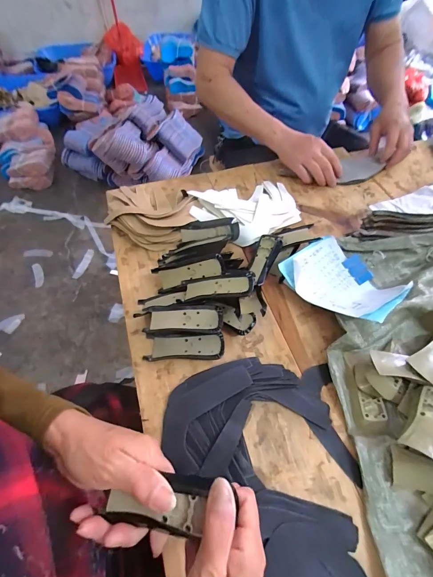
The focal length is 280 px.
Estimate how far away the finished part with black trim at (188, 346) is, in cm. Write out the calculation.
Opposite edges: (142, 357), (224, 351)
Physical size ≈ 12.3 cm
Size in pixels = sqrt((224 - 142)^2 + (357 - 351)^2) = 82 px
Depth = focal length * physical size / size in pixels = 280 * 12.3 / 82 = 42.0 cm
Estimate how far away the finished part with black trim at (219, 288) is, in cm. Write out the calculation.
Opposite edges: (184, 296), (254, 280)
Physical size ≈ 11.2 cm
Size in pixels = sqrt((254 - 184)^2 + (296 - 280)^2) = 72 px
Depth = focal length * physical size / size in pixels = 280 * 11.2 / 72 = 43.6 cm
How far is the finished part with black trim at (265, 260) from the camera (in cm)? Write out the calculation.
Opposite edges: (279, 237), (253, 285)
Physical size ≈ 9.6 cm
Size in pixels = sqrt((279 - 253)^2 + (285 - 237)^2) = 55 px
Depth = focal length * physical size / size in pixels = 280 * 9.6 / 55 = 48.9 cm
